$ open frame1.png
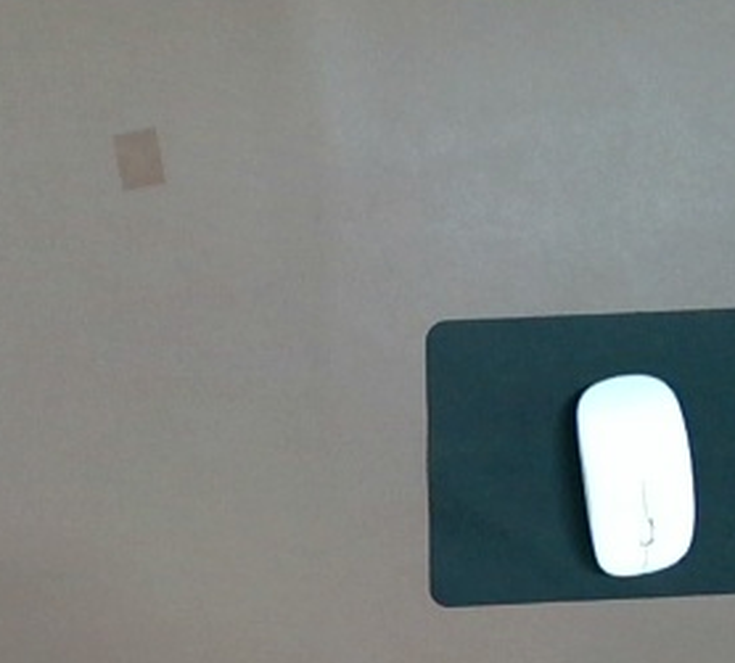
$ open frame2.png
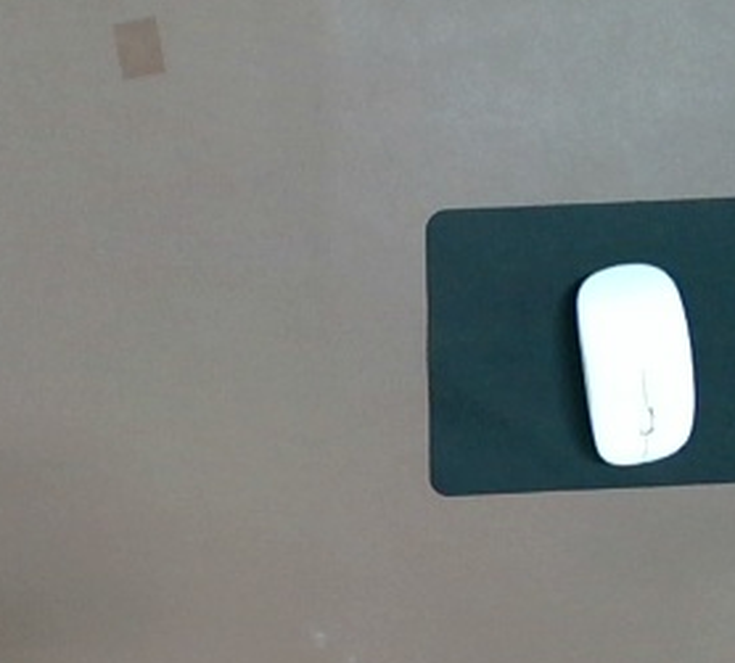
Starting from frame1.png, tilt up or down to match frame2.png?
down
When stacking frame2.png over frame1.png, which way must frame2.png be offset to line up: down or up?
down
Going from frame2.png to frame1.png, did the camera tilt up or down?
up
